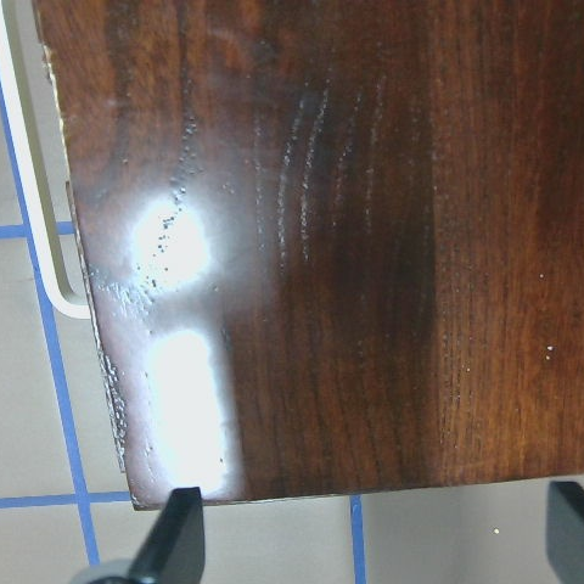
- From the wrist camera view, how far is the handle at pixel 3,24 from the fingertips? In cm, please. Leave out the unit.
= 26.4
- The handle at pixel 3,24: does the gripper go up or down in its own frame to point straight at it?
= up
